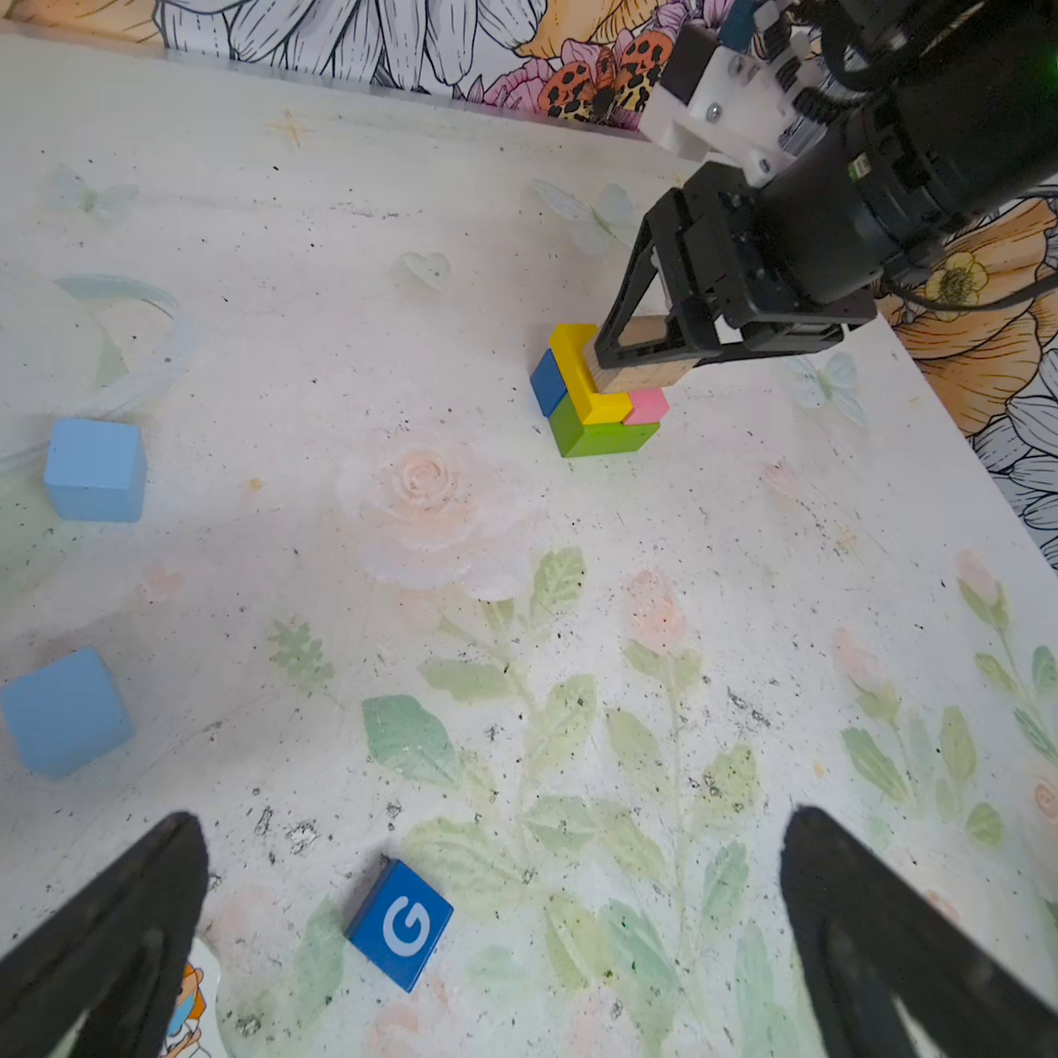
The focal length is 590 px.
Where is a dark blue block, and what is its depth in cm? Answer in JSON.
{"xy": [398, 923], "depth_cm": 22.5}
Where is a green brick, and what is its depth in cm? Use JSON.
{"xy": [604, 438], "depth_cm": 36.9}
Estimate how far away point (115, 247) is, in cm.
32.3
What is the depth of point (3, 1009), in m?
0.059
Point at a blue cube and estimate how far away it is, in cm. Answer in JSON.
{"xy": [63, 711], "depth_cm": 20.3}
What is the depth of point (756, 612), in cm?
38.2
